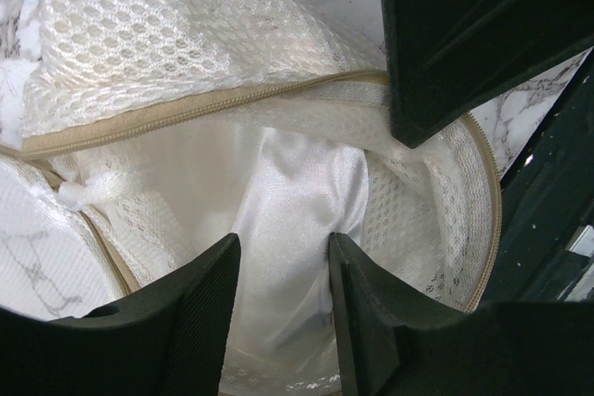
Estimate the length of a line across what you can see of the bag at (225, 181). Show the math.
Real span ~ 18.8 cm
Endpoints: (24, 118), (490, 265)
Span in the image = sqrt((490 - 24)**2 + (265 - 118)**2) = 489 px
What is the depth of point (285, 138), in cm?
15.2
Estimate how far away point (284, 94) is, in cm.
13.5
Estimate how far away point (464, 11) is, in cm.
10.6
